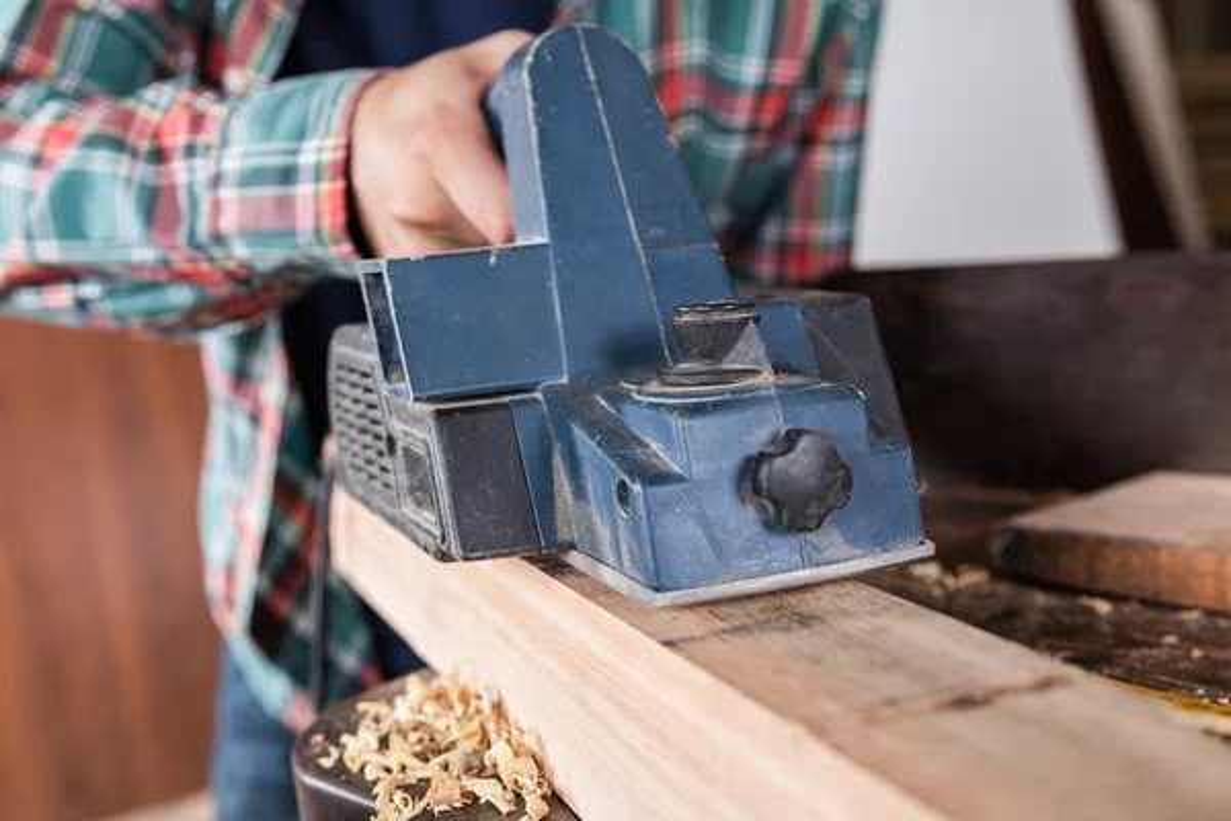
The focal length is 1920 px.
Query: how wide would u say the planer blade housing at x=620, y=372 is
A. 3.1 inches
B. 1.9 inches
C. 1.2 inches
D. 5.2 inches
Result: D. 5.2 inches
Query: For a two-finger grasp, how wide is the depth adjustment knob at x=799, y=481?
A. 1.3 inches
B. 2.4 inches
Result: A. 1.3 inches
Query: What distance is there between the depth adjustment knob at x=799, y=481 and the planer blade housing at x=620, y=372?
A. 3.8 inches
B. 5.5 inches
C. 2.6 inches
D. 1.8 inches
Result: A. 3.8 inches
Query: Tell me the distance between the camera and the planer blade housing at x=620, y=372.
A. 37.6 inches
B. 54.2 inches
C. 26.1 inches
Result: C. 26.1 inches
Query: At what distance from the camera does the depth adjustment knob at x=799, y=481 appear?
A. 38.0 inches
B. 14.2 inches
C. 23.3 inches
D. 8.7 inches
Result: C. 23.3 inches
